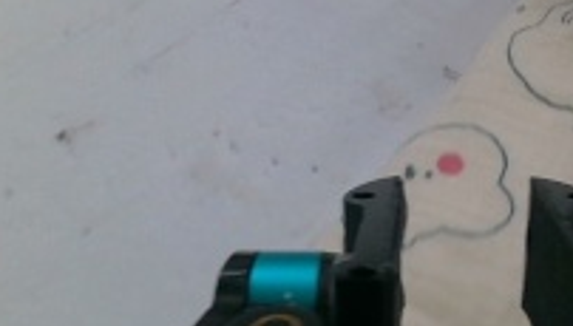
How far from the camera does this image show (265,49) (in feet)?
0.860

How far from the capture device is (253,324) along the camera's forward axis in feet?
0.234

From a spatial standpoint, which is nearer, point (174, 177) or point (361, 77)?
point (174, 177)

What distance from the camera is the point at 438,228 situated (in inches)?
6.67

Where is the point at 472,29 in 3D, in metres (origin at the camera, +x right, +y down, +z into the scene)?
(0.082, -0.059, 0.265)

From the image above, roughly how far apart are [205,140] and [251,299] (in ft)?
0.501

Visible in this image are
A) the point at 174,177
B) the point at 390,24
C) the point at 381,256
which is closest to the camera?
the point at 381,256

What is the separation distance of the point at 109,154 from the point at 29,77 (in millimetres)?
53

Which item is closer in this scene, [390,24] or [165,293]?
[165,293]

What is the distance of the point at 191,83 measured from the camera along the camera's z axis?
0.250 meters

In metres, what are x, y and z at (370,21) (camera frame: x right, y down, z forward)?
(0.037, -0.062, 0.272)

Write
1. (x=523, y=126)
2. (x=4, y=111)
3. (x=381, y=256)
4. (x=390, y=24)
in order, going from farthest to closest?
(x=390, y=24) → (x=4, y=111) → (x=523, y=126) → (x=381, y=256)

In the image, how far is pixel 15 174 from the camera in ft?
0.738

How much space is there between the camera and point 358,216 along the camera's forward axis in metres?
0.094

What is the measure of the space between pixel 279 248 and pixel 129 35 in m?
0.123

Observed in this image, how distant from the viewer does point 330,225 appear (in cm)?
20.1

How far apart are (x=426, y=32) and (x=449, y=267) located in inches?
5.36

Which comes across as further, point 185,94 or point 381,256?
point 185,94

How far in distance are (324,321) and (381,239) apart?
0.044 feet

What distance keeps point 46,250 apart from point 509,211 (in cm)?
14.0

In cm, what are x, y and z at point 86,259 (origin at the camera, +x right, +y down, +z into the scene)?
(-5.9, 3.0, 20.1)

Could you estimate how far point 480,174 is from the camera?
0.179m

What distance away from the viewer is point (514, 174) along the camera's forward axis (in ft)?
0.580
